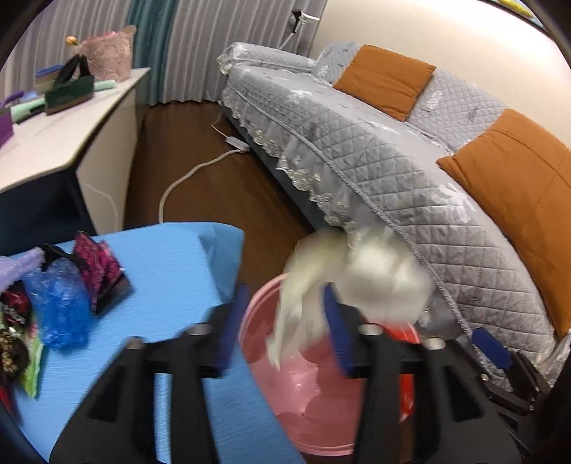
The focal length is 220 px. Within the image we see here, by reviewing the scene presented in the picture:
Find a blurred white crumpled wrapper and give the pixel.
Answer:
(357, 271)

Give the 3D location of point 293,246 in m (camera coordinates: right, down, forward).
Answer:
(0.023, 0.043, 0.700)

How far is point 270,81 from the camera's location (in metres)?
0.745

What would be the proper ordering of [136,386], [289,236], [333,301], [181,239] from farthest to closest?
[289,236]
[181,239]
[333,301]
[136,386]

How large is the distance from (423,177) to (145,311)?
47.3 cm

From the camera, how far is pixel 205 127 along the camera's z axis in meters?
1.222

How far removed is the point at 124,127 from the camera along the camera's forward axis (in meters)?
0.385

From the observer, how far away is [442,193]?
326mm

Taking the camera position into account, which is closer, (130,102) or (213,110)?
(130,102)

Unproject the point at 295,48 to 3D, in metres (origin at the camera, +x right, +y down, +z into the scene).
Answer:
(0.086, -1.679, 1.475)

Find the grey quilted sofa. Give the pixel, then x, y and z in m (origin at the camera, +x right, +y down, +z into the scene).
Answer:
(393,154), at (0.225, -0.165, 0.402)

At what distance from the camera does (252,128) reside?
914 millimetres

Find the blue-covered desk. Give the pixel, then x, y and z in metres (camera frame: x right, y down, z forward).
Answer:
(171, 271), at (-0.115, 0.039, 0.198)

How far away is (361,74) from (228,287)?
1.251 meters

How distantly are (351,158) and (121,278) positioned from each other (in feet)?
1.658

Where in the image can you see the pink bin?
(257, 343)

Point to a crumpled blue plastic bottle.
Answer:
(61,303)

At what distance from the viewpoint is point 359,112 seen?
1.894 ft

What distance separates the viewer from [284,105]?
2.237ft

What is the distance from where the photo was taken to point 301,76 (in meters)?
1.159

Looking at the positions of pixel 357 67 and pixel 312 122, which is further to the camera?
pixel 357 67

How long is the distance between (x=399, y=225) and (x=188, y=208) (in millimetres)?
633
